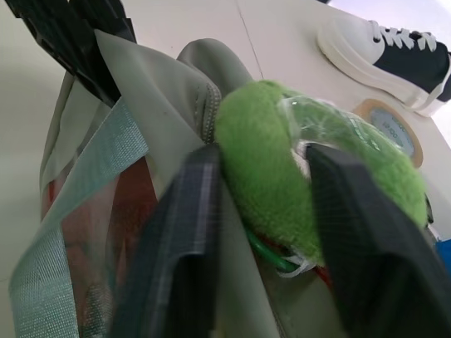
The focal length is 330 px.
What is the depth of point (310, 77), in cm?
46.2
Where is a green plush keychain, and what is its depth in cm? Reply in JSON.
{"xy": [264, 118], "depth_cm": 9.6}
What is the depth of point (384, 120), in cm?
42.3
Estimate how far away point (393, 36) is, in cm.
50.6
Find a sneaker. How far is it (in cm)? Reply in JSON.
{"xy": [404, 63], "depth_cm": 50.7}
